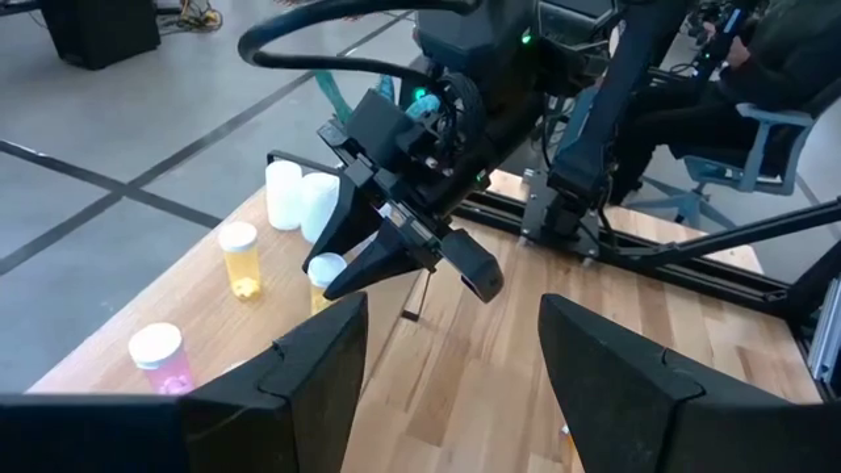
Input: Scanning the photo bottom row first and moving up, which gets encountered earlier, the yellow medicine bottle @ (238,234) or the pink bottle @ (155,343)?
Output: the pink bottle
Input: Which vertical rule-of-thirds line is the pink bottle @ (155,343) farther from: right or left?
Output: right
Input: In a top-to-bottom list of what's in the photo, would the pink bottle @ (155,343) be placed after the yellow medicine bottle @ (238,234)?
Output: yes
